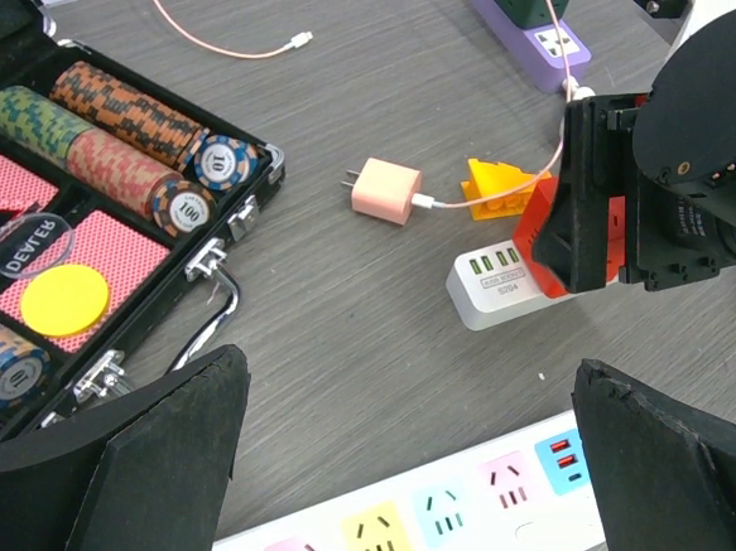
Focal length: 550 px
Q1. What's the sideways correction so the jaws line up with the red plug at pixel x=529, y=220?
Options: right: 7.6cm | left: 7.6cm
A1. right: 7.6cm

Q2. How much does the wrist need to advance for the fingertips to be even with the long white power strip at pixel x=418, y=530?
Options: 6.1cm | 1.8cm | 11.4cm | 3.3cm
A2. 1.8cm

Q3. Tool tip moves 8cm along its heading. Still short of the red plug at pixel x=529, y=220 afterwards?
Options: No | Yes
A3. Yes

